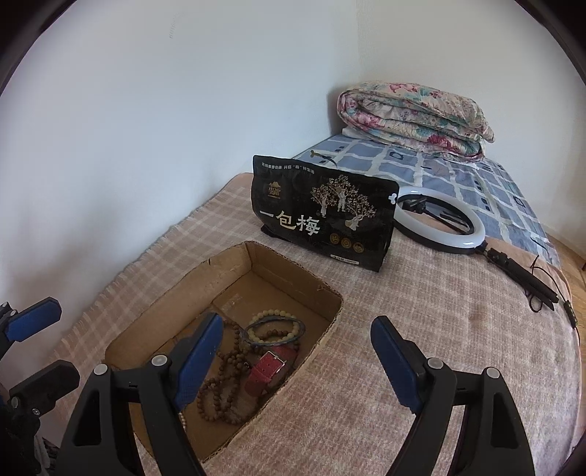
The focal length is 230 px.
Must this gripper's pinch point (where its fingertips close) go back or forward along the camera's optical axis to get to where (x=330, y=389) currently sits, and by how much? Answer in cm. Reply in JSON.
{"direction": "forward", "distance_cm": 8.4}

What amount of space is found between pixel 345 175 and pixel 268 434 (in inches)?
12.56

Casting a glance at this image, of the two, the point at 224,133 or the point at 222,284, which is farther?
the point at 224,133

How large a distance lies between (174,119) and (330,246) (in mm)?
410

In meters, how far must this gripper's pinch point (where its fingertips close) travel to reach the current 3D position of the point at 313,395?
0.14

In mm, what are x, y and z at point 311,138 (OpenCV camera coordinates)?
(73, -498, 876)

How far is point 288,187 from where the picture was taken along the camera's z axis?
33.7 cm

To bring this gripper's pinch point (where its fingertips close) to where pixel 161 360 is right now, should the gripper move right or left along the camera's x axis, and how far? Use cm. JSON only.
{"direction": "left", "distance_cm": 5.3}

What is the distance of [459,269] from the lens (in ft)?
1.06

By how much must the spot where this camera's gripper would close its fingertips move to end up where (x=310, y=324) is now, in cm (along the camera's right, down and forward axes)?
(1.9, 5.1, 14.3)

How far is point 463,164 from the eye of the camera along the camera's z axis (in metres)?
0.76

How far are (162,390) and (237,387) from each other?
0.620 feet

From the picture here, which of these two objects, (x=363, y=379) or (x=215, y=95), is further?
(x=215, y=95)

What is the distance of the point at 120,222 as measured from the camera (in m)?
0.34

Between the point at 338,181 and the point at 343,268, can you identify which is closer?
the point at 338,181

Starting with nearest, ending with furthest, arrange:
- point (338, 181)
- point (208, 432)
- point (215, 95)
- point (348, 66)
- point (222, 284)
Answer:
point (208, 432), point (338, 181), point (222, 284), point (215, 95), point (348, 66)

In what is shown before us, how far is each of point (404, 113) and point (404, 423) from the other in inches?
42.02

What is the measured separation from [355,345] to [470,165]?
3.430ft

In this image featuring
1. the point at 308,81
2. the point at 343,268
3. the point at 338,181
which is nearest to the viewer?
the point at 338,181

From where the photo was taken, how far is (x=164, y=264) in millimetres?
370

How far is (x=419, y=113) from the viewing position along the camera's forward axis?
0.73 meters

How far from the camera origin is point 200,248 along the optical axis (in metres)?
0.40

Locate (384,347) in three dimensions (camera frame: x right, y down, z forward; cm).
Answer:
(4.2, 4.4, 9.3)

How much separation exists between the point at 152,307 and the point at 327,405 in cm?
23.2

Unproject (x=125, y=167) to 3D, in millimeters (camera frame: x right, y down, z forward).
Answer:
(-320, -165, 314)

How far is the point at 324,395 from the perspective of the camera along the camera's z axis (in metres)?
0.21

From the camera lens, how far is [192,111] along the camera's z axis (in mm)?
390
